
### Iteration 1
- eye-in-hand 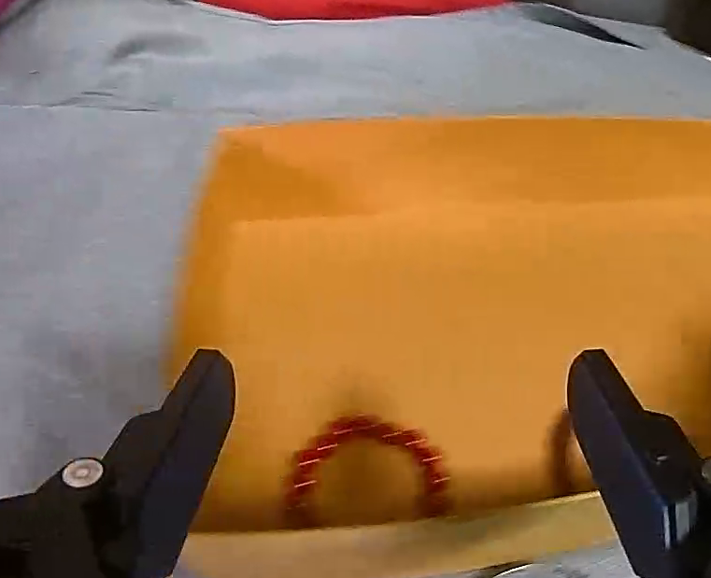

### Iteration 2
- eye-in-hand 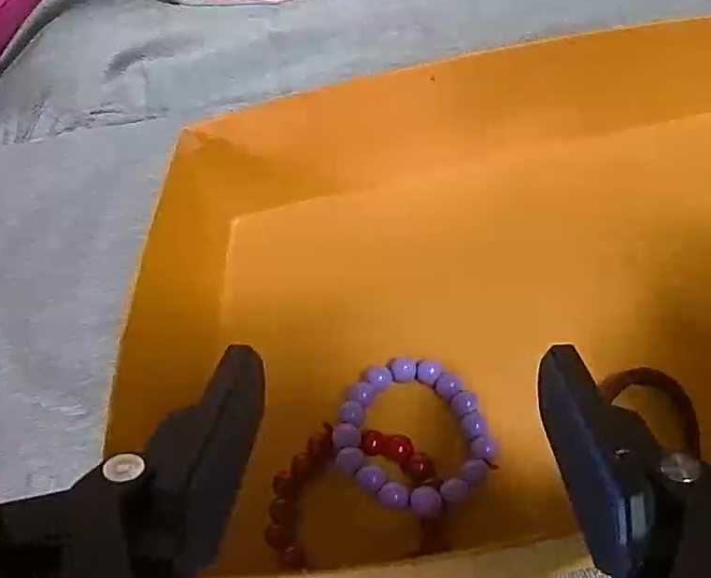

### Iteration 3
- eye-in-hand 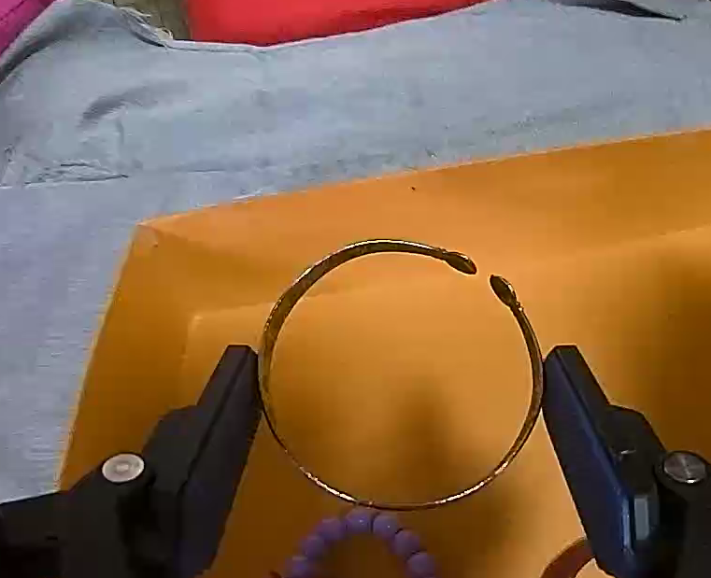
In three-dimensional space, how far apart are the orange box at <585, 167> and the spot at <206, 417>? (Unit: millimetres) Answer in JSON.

{"result_mm": 187}

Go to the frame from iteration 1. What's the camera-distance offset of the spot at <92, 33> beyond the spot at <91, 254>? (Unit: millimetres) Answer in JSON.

{"result_mm": 124}

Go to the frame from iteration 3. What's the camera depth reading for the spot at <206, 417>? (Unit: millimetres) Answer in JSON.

{"result_mm": 96}

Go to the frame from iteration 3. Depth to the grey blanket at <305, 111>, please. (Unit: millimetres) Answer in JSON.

{"result_mm": 400}

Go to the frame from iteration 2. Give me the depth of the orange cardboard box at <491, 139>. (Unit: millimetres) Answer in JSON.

{"result_mm": 266}

